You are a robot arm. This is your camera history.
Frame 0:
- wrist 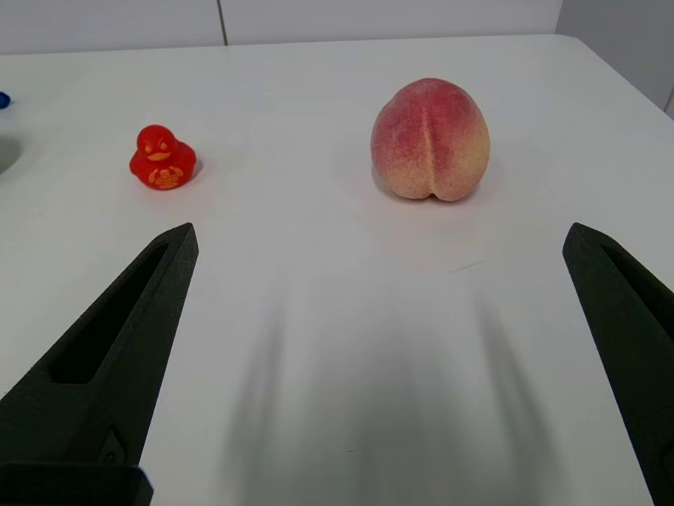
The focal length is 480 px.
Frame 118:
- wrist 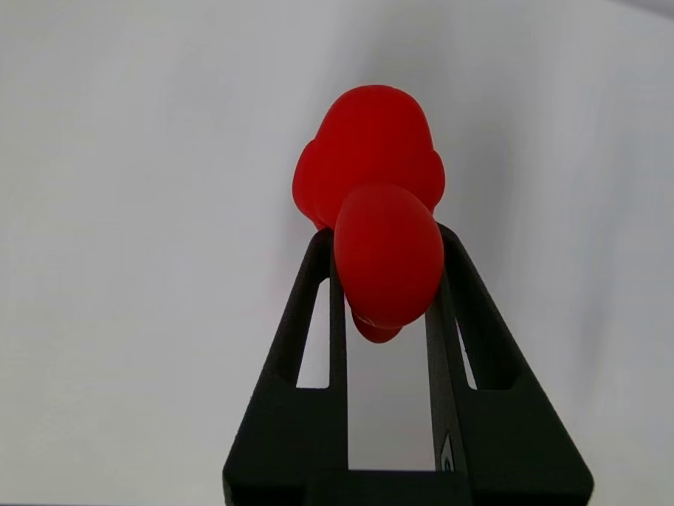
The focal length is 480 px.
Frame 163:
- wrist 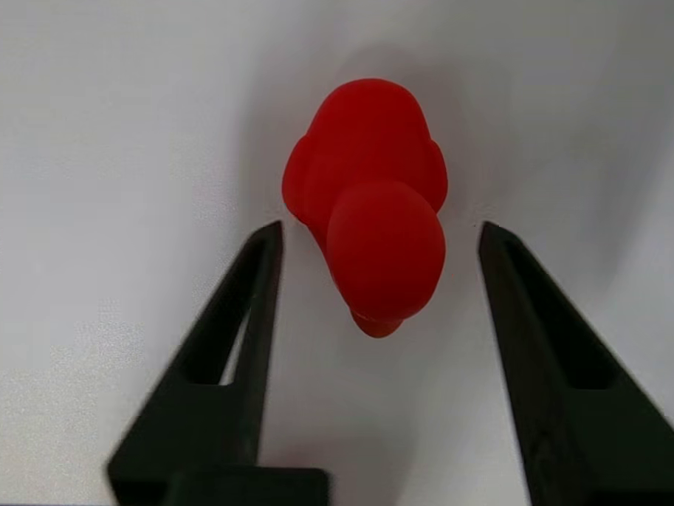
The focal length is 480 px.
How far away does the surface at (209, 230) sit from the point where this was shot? 6.2 inches
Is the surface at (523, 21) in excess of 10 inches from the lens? no
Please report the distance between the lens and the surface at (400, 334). 6.6 inches
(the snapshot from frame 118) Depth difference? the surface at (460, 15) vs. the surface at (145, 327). 2.7 inches
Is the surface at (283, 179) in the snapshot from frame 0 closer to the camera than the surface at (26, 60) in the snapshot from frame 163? no
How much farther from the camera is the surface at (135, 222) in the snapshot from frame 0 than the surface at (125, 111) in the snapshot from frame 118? 1.7 inches
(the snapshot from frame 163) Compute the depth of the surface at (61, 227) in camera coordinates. 6.1 inches
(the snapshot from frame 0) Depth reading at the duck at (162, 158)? 12.2 inches
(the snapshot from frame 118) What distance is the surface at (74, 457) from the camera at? 8.4 inches
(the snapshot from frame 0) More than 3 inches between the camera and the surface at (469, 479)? yes
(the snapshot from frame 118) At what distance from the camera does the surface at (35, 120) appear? 9.9 inches
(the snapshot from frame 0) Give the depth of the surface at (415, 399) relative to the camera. 7.7 inches
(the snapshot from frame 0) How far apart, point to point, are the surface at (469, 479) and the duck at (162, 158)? 10.1 inches
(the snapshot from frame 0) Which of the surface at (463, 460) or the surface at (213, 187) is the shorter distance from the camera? the surface at (463, 460)
